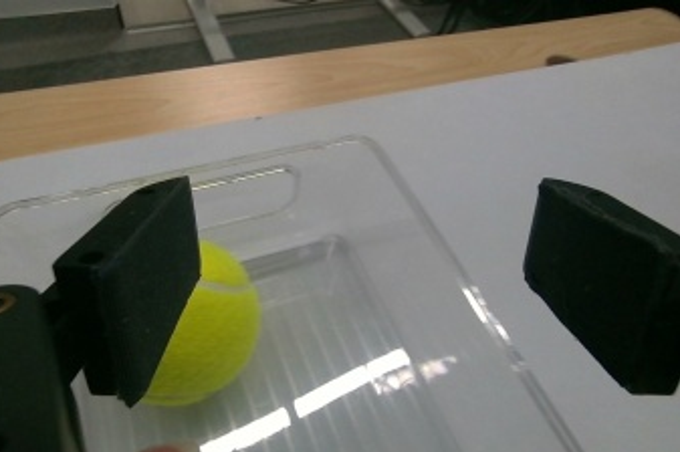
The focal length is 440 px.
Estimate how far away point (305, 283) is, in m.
0.234
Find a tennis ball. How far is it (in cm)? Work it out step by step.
Position in the image: (214, 337)
Endpoints: (188, 402), (238, 264)
Span in the image = sqrt((238 - 188)^2 + (402 - 264)^2) = 147 px
Physical span ≈ 5.6 cm
Distance = focal length * physical span / span in the image = 440 * 5.6 / 147 = 16.8 cm
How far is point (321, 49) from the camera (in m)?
1.623
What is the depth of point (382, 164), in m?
0.200
